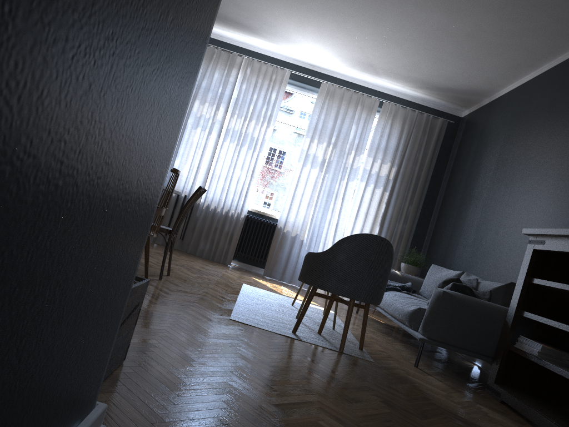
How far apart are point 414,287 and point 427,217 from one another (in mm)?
1730

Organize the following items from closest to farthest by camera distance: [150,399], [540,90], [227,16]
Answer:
[150,399] → [540,90] → [227,16]

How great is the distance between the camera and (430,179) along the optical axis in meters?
6.96

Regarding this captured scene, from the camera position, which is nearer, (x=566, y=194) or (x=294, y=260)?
(x=566, y=194)

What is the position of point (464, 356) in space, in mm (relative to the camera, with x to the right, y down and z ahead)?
(1733, 1299, 4735)

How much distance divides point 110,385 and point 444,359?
11.1 feet

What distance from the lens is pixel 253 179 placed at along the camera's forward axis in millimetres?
6654

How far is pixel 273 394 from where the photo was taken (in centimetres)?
202

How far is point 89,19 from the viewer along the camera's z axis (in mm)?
614

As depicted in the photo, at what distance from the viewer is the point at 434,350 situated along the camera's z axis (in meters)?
4.64

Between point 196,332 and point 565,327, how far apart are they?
210 cm

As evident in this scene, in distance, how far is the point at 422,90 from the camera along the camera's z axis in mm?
6589

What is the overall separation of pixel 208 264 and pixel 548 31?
430cm

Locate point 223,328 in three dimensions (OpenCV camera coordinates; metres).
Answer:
(-0.36, 0.63, 2.92)

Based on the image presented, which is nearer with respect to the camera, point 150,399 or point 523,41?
point 150,399

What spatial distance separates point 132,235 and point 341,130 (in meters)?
5.84

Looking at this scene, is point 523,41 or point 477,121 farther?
point 477,121

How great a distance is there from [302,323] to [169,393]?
2.26 m

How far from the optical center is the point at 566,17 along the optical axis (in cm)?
402

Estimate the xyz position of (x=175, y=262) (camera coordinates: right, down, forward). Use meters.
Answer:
(-1.18, 0.44, 5.31)

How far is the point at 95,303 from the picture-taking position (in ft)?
3.31

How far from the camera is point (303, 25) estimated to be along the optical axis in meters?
5.70

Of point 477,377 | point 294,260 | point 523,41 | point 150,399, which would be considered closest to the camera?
point 150,399
